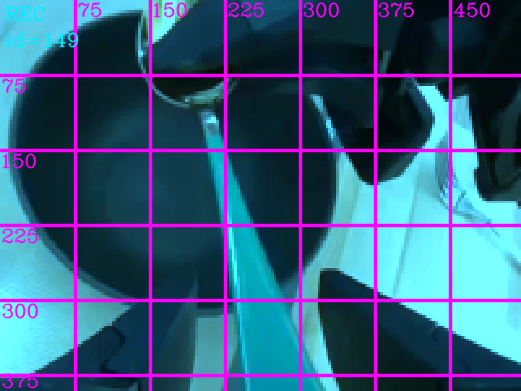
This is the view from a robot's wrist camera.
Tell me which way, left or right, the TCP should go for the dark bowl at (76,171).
left

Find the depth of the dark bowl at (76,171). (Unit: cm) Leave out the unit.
22.9

